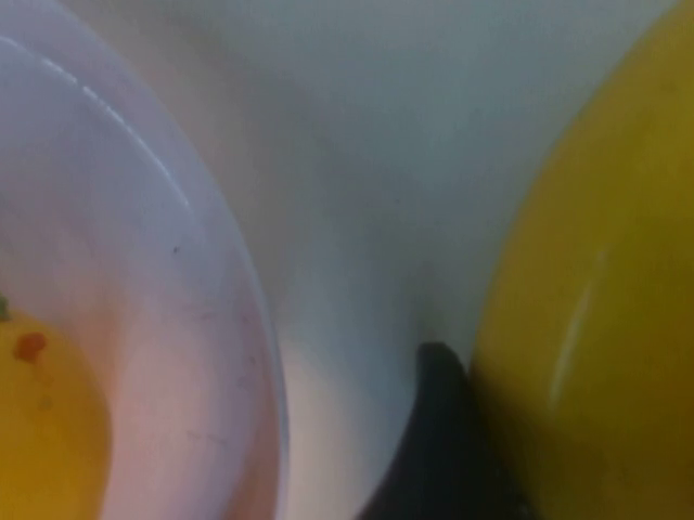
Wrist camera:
how about the banana at pixel 607,303, is it farther than 3 inches from the camera
Answer yes or no. Answer: Yes
Compute the depth of the surface at 583,389 in camera coordinates. [inches] Answer in a sentence. Answer: The surface at 583,389 lies at roughly 3.9 inches from the camera.
Find the depth of the surface at 85,442. [inches] Answer in a sentence. Answer: Relative to the camera, the surface at 85,442 sits at a depth of 5.6 inches.
How far is the surface at 193,125 from where the picture was taken, in inches? Answer in a sentence. Answer: In this image, the depth of the surface at 193,125 is roughly 5.2 inches.
Is the gap between the camera and the surface at 401,241 smaller than 3 inches? Answer yes or no. Answer: No
closest to cam between the surface at 423,381 and the surface at 352,33? Answer in a sentence. Answer: Of the surface at 423,381 and the surface at 352,33, the camera is closer to the surface at 423,381.
Between the surface at 401,241 and the banana at pixel 607,303, what's the distance, in inches? Answer in a sentence. Answer: As the crow flies, the surface at 401,241 to the banana at pixel 607,303 is 1.8 inches.
How far are the surface at 583,389 and the surface at 193,125 from each other, in inches? Answer in a sentence. Answer: Between the surface at 583,389 and the surface at 193,125, the distance is 3.4 inches.
